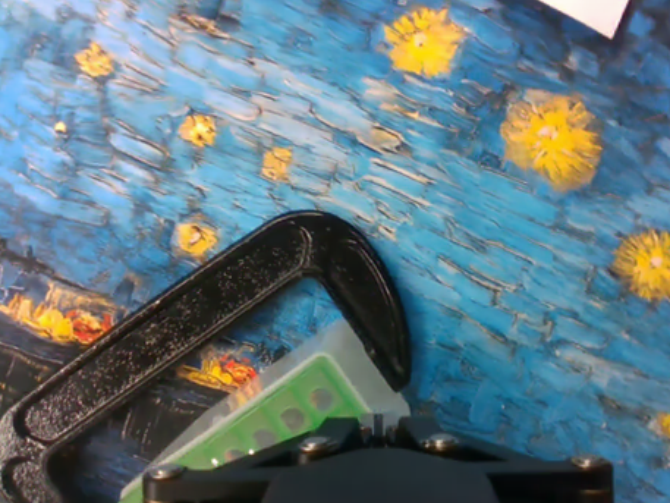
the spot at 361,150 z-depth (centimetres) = 42.9
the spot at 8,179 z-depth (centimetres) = 45.7
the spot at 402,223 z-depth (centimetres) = 43.5
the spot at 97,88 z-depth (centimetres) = 44.5
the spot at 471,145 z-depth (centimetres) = 42.5
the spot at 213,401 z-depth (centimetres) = 45.7
